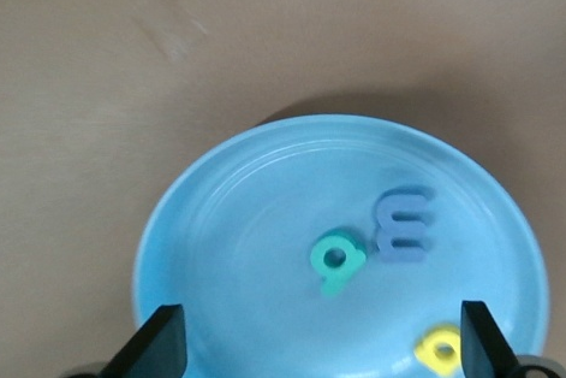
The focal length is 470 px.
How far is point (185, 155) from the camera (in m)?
0.230
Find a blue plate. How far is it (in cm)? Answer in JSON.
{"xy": [285, 349], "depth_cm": 25.2}
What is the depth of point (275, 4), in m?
0.210
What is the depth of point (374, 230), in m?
0.231
